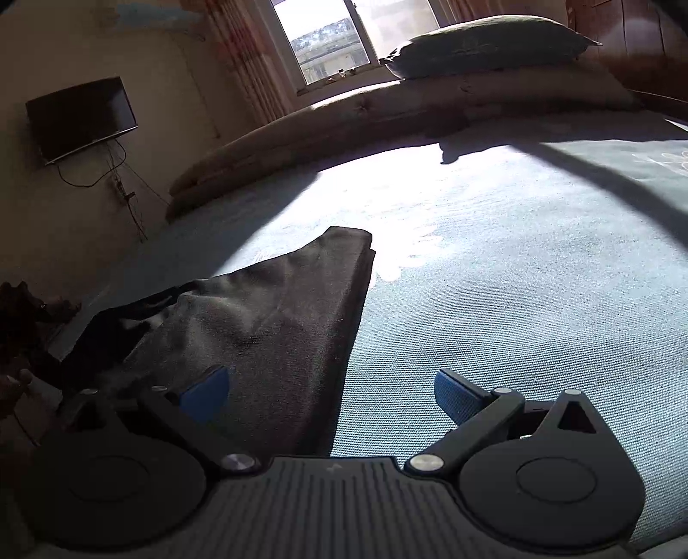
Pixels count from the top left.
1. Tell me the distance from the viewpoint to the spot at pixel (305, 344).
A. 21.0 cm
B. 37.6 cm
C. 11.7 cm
A
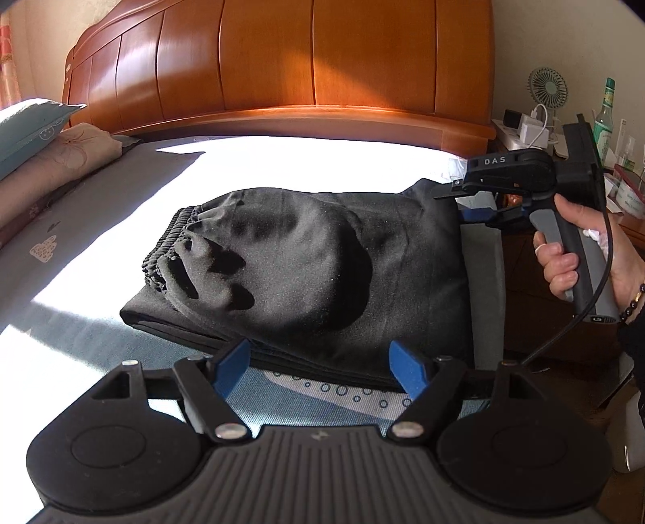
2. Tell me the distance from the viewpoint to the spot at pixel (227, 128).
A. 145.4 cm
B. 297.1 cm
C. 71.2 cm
C
